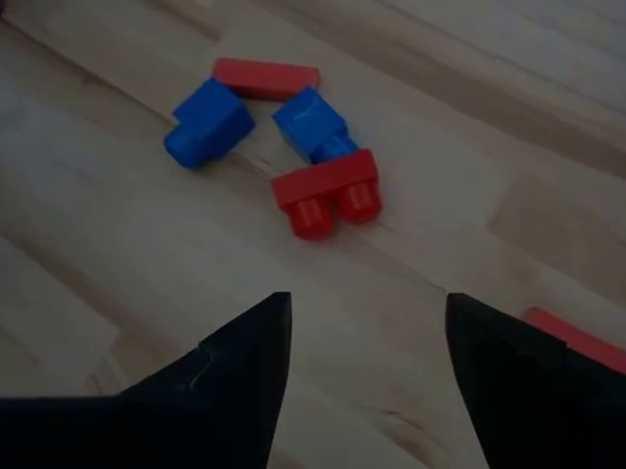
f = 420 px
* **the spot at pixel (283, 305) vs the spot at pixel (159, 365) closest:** the spot at pixel (283, 305)
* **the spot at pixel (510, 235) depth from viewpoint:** 26 cm
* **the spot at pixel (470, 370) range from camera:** 9 cm
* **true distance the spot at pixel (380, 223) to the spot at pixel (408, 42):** 14 cm
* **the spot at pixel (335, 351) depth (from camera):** 26 cm
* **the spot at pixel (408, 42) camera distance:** 31 cm
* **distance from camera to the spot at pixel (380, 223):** 28 cm
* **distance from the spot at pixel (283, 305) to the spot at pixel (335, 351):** 17 cm
